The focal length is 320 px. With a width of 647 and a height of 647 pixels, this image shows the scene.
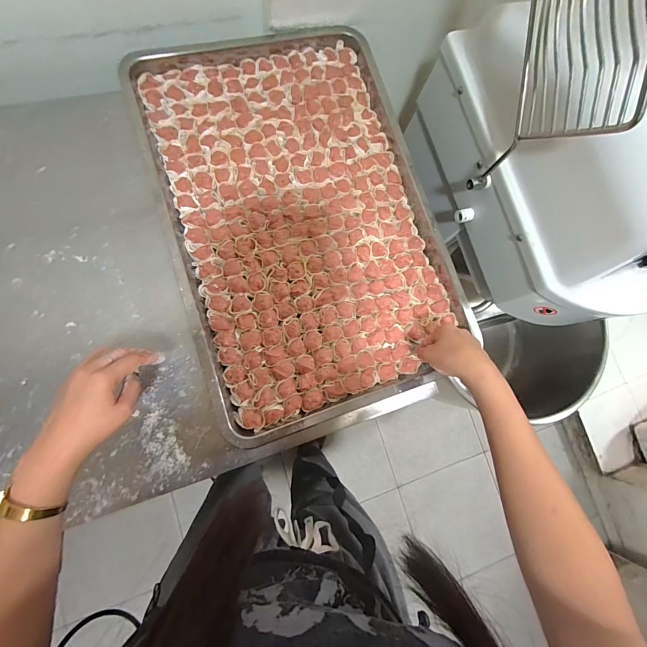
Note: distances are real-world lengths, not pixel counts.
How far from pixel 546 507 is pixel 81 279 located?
60.8 cm

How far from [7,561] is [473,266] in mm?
737

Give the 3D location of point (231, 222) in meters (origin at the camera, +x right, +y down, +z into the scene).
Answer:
(-0.134, -0.147, 0.463)

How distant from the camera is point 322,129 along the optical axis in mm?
509

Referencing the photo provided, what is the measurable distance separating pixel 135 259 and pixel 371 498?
1.188m

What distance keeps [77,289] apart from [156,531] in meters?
0.350

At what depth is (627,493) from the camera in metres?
1.190

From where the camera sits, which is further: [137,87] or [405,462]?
[405,462]

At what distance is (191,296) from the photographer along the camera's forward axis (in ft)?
1.383

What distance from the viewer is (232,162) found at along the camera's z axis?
1.565ft

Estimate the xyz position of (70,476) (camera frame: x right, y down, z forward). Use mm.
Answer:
(-238, 144, 299)

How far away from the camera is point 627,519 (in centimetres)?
121.9

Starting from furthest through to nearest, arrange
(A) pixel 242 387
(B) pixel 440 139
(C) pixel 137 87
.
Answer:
(B) pixel 440 139 > (C) pixel 137 87 > (A) pixel 242 387

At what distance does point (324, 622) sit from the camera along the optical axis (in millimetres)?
189

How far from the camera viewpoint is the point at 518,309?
22.21 inches

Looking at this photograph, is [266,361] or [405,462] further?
[405,462]

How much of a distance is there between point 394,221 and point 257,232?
0.217 meters

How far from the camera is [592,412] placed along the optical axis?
1.302 metres

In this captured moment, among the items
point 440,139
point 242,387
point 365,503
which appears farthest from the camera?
point 365,503

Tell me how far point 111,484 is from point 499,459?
46.9cm

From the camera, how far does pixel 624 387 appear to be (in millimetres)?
1341

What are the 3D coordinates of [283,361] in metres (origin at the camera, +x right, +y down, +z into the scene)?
(-0.056, 0.053, 0.438)

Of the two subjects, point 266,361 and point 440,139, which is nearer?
point 266,361
